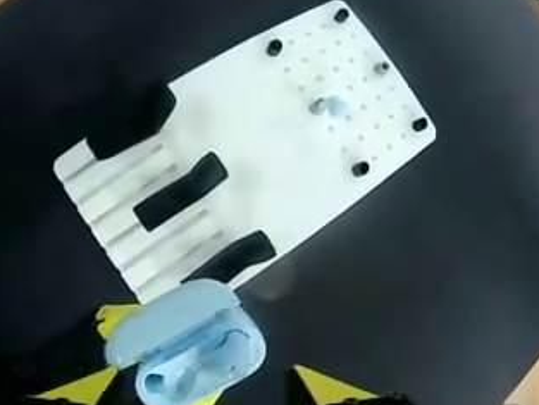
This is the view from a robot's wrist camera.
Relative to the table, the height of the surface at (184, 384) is 16.4 centimeters.
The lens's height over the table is 27.1 centimeters.
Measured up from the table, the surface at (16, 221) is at 0.0 centimeters.
